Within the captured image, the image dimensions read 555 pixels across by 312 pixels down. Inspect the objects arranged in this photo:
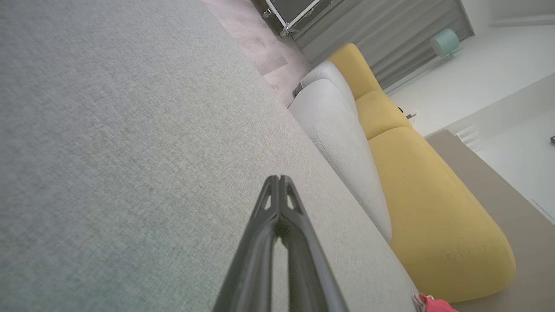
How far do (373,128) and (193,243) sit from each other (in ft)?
5.956

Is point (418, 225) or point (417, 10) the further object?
point (417, 10)

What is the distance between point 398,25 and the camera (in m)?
2.870

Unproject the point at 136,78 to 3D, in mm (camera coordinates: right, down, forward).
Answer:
(-109, -67, 160)

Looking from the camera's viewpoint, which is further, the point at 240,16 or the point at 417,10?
the point at 417,10

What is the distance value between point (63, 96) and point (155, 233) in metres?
0.096

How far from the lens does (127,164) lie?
0.129 metres

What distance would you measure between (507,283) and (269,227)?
1.065m

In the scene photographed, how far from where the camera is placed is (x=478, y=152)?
5.248 ft

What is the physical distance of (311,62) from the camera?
333.2cm

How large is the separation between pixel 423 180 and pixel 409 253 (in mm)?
400

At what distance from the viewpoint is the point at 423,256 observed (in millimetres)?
732

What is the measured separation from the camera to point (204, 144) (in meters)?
0.181

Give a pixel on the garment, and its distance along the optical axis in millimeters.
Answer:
(429, 302), 432 millimeters

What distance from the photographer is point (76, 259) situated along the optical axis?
0.095 m

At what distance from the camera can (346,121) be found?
37.96 inches

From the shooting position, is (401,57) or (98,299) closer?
(98,299)

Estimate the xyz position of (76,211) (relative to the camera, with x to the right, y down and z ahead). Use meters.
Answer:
(-0.101, 0.023, 0.102)
